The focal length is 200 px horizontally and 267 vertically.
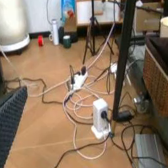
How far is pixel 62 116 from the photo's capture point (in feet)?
4.611

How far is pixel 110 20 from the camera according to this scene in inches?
90.67

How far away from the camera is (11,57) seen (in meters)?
2.226

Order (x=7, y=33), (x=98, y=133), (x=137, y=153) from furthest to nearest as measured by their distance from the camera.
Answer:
(x=7, y=33)
(x=98, y=133)
(x=137, y=153)

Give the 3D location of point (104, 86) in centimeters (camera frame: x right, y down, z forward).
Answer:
(17.1, 1.7, 165.8)

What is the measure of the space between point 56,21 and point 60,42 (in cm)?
19.5

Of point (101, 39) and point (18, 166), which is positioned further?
point (101, 39)

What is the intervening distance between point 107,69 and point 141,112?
0.591 m

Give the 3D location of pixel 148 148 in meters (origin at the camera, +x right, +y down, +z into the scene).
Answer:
(0.349, 0.257, 1.064)

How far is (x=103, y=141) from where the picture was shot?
3.932 feet

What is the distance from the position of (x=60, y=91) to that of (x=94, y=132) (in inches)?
20.18

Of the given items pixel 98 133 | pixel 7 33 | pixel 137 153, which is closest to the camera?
pixel 137 153

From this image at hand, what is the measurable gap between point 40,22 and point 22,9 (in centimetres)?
35.8

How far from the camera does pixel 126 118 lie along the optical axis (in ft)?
4.296

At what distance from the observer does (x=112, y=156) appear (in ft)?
3.630

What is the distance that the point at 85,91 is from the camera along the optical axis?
63.89 inches

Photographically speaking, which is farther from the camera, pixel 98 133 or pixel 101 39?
pixel 101 39

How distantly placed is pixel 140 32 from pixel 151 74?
1.007 m

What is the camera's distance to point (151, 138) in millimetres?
1118

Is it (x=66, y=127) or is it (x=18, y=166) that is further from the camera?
(x=66, y=127)

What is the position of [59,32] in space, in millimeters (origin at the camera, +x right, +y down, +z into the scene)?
(-285, -456, 2414)

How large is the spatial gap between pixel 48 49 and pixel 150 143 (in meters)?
1.548

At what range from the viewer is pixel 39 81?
5.880 ft
